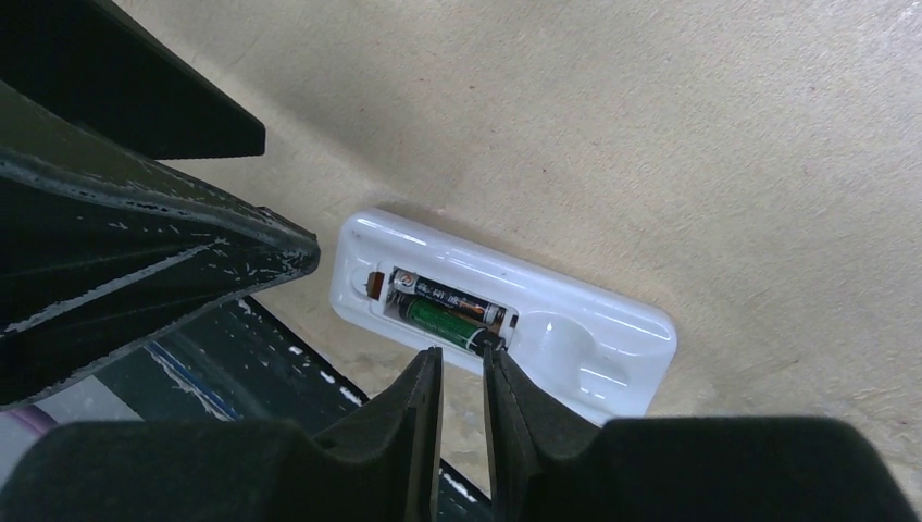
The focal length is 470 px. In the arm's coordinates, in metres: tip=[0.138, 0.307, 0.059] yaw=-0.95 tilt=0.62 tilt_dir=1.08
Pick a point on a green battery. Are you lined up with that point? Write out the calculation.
Green battery: pixel (424, 314)
Going straight down, the gripper lands at: (488, 318)
Gap right in the image: about -0.024 m
Gap up in the image: about 0.000 m
Image right, in the arm's axes = (cos(yaw), sin(yaw)) = (cos(-0.95), sin(-0.95)) = (0.582, -0.813)
Image up, in the arm's axes = (-sin(yaw), cos(yaw)) = (0.813, 0.582)
Move = gap right * image right + gap up * image up = -0.024 * (0.582, -0.813) + 0.000 * (0.813, 0.582) = (-0.014, 0.020) m
Target = tip + move = (0.138, 0.307) + (-0.014, 0.020) = (0.124, 0.327) m
Distance to move = sqrt((-0.014)^2 + 0.020^2) = 0.024 m
Lined up (within 0.02 m)? 0.024 >= 0.02, so no
